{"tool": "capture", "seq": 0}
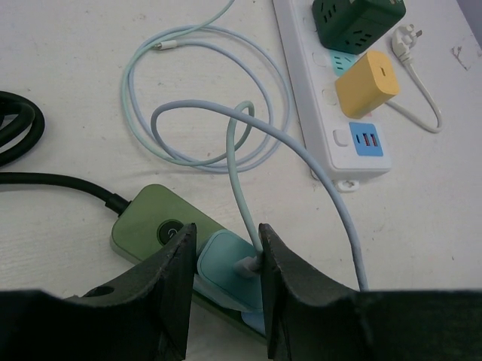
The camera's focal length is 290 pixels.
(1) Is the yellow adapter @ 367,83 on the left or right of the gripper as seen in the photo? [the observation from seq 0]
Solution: right
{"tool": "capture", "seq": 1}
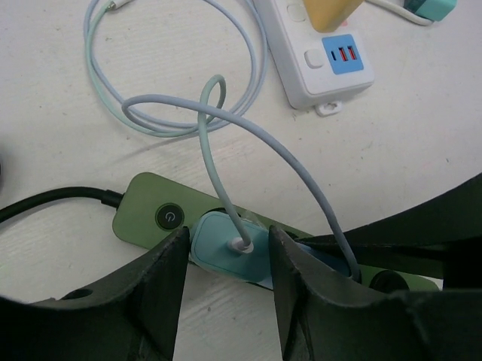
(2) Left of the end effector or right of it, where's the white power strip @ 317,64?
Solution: right
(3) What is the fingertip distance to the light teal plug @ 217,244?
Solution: 9 millimetres
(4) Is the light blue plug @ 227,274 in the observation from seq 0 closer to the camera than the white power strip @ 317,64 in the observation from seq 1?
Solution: yes
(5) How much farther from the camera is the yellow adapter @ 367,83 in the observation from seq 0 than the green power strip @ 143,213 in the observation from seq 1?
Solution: 61 millimetres
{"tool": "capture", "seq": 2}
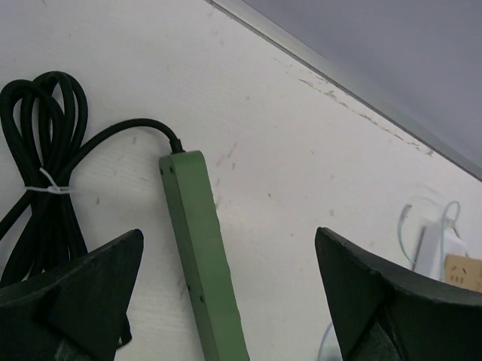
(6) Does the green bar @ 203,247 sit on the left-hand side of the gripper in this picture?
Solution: yes
